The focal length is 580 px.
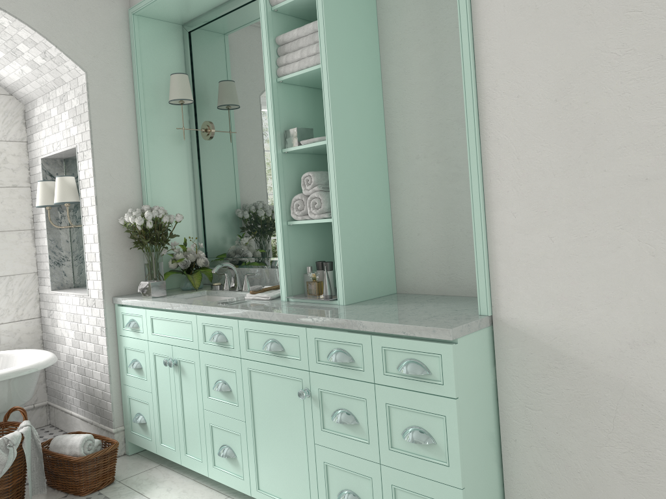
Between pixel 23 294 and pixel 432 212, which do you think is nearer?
pixel 432 212

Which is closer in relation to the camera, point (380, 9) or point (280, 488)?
point (280, 488)

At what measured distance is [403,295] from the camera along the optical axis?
10.5ft

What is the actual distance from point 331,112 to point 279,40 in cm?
63

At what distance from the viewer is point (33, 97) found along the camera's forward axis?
471 centimetres

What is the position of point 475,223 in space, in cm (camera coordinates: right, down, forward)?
(60, -1, 243)

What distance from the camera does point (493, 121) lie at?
7.75ft

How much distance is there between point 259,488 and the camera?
3.10m

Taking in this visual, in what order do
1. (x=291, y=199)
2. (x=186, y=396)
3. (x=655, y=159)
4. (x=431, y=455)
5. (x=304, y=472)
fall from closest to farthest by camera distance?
(x=655, y=159) → (x=431, y=455) → (x=304, y=472) → (x=291, y=199) → (x=186, y=396)

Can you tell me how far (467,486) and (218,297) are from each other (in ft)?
7.61

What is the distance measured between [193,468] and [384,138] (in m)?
2.31

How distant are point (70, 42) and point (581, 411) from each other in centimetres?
385

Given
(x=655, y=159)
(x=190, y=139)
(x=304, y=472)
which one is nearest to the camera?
(x=655, y=159)

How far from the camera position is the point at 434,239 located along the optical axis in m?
3.09

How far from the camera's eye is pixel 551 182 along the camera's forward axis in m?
2.21

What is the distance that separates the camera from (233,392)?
3.21m

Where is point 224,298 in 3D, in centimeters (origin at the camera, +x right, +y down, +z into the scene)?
(-76, 51, 403)

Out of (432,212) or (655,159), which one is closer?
(655,159)

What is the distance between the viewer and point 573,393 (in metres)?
2.20

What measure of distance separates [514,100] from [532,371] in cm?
109

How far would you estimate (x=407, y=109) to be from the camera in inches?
124

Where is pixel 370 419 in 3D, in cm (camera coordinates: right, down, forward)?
(16, 85, 252)

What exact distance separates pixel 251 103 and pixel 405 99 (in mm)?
1339
